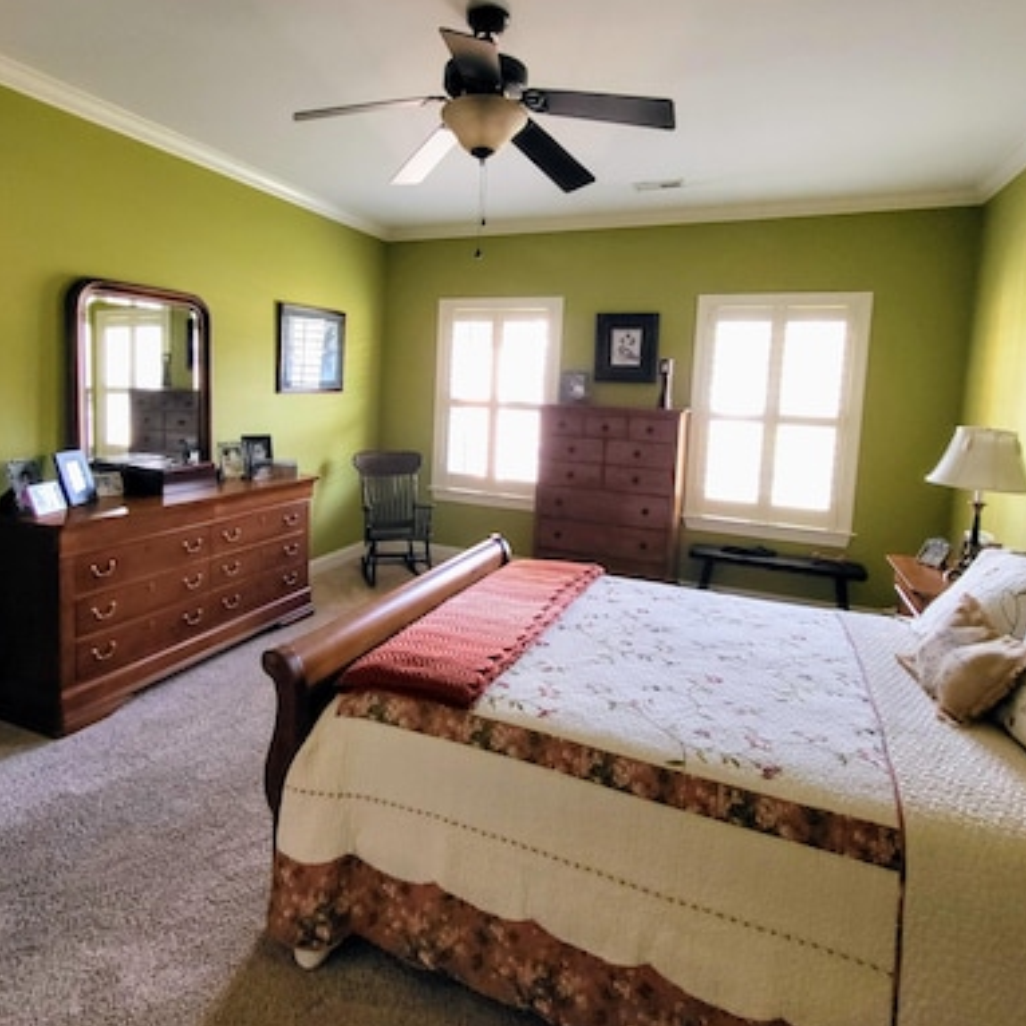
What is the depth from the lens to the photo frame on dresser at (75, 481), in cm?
280.9
